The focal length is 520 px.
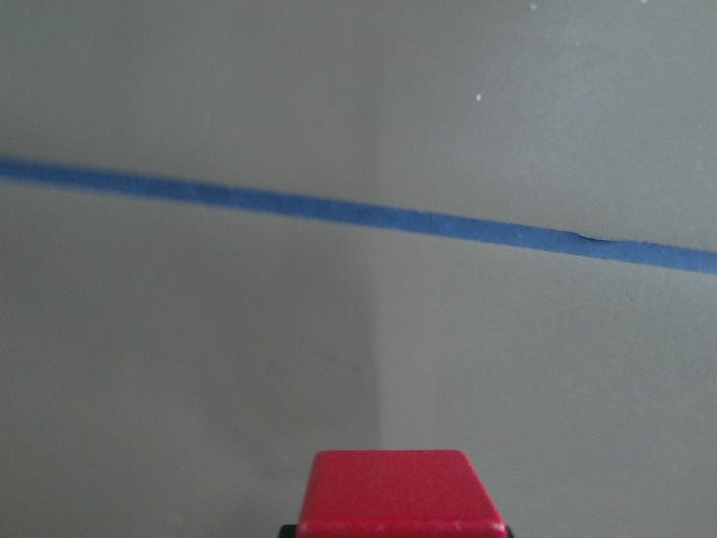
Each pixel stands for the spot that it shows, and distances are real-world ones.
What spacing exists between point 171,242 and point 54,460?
99 mm

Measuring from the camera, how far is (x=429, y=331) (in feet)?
0.74

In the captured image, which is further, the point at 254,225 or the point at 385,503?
the point at 254,225

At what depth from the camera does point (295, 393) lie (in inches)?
8.60

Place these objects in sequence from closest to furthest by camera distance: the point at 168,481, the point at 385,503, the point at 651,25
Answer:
the point at 385,503, the point at 168,481, the point at 651,25

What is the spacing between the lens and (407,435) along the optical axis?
0.22m

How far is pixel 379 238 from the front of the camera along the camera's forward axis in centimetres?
22.6

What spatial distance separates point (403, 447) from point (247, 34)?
0.19 m

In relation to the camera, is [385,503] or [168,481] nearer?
[385,503]

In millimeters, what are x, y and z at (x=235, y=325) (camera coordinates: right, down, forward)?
(-52, 22, 219)

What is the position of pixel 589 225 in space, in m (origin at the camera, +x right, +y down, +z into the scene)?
(0.103, -0.021, 0.234)

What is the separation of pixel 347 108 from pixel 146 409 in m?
0.15

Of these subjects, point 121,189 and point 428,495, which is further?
point 121,189

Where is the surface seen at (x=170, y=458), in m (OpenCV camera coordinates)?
(-0.077, 0.076, 0.213)

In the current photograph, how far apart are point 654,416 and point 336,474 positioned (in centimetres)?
16.3

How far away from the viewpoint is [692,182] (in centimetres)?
23.9

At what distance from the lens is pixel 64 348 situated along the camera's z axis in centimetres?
21.3

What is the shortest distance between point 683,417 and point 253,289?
7.79 inches

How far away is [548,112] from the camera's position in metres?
0.24

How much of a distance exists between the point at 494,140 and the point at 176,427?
184 millimetres

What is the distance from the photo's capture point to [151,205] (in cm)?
21.9

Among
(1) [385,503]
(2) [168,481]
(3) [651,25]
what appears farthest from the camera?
(3) [651,25]

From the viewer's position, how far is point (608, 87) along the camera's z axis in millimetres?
238
